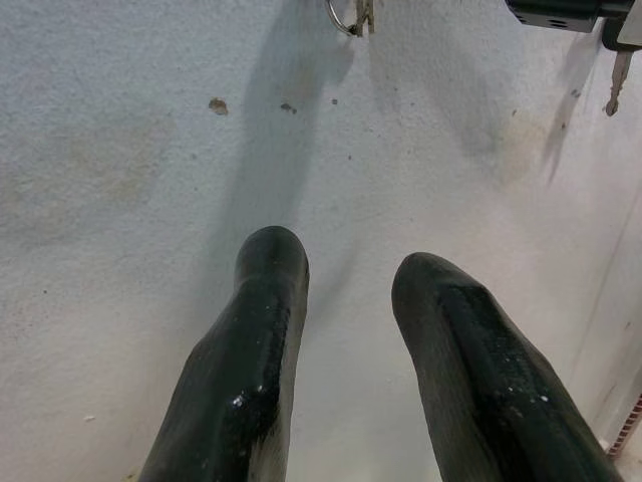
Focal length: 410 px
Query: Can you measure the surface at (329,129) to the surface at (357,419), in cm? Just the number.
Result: 26.1
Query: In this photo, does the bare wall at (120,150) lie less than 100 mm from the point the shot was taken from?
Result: no
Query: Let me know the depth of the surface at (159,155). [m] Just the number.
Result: 0.189
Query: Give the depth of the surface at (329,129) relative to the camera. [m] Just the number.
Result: 0.231
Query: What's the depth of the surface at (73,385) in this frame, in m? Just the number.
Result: 0.216
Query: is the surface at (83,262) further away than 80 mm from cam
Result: yes
